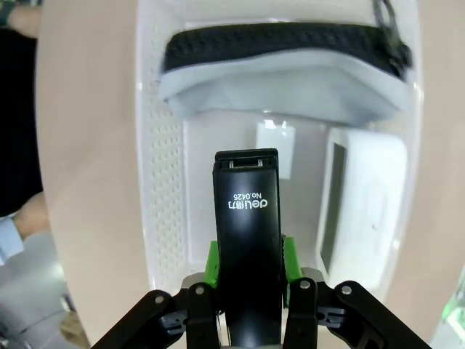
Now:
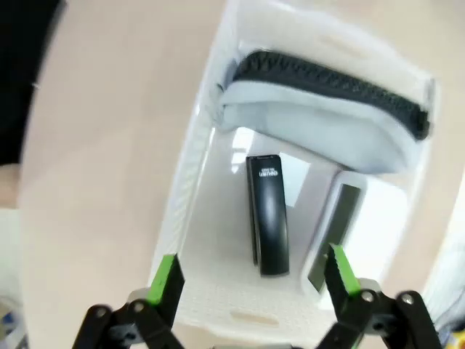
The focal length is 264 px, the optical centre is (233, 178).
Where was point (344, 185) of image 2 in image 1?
[335, 145]
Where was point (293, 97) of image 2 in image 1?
[214, 72]
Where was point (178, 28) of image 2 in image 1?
[128, 34]
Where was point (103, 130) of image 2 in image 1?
[94, 148]
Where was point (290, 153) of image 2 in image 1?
[269, 121]
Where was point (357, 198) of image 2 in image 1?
[343, 159]
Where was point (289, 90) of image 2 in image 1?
[206, 66]
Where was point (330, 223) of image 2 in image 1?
[328, 190]
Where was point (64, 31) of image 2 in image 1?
[41, 72]
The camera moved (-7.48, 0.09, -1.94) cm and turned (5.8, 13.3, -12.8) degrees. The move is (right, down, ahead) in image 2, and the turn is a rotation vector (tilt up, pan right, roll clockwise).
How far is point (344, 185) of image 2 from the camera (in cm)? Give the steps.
Match in image 1: (335, 145)
Lens distortion: too large to triangulate
Depth ≈ 25.0 cm
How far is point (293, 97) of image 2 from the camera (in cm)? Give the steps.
Match in image 1: (214, 72)
Lens distortion: too large to triangulate
Depth ≈ 17.3 cm
